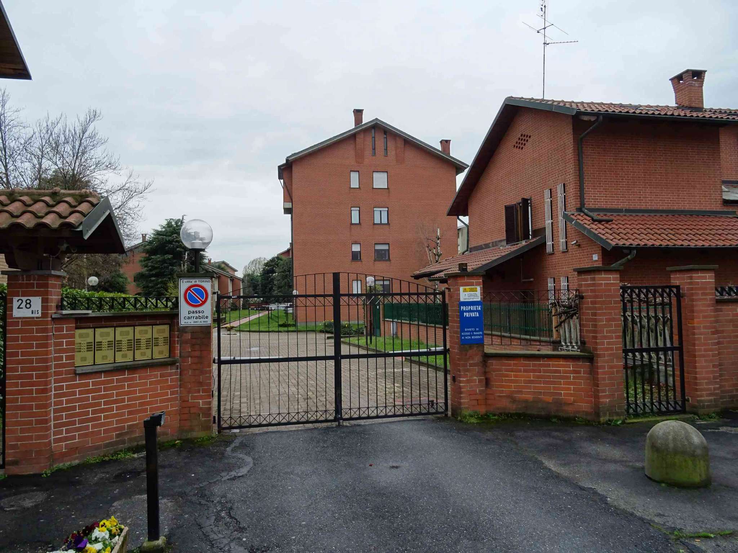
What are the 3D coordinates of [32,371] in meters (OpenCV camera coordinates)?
(-3.74, 1.06, 5.24)

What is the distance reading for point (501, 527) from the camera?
4.03 meters

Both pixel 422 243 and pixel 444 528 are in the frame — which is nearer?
pixel 444 528

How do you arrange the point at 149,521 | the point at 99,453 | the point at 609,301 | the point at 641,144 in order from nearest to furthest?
the point at 149,521, the point at 99,453, the point at 609,301, the point at 641,144

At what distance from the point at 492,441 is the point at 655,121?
11522 mm

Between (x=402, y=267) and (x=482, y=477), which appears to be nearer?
(x=482, y=477)

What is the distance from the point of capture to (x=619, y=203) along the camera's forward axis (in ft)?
43.7

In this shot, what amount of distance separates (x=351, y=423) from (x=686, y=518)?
4.38 meters

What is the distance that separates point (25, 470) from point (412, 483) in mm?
4244

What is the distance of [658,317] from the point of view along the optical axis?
25.7 feet

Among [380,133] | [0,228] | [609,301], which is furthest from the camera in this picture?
[380,133]

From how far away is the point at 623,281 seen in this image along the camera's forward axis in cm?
1209

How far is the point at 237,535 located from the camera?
3949 millimetres

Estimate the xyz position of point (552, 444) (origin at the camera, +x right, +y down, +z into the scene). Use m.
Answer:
(2.42, 2.21, 6.21)

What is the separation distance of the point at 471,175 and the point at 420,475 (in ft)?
53.8

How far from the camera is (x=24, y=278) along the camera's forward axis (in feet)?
17.3

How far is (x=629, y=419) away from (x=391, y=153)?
99.6 ft

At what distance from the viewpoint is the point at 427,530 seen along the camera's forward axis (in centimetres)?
400

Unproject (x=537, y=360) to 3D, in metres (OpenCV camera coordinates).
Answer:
(2.60, 1.30, 7.30)

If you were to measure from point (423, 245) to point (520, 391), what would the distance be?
28.4m

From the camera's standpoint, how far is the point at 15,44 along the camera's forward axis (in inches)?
281

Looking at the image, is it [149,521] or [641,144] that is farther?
[641,144]

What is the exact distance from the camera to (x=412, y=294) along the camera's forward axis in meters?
7.36
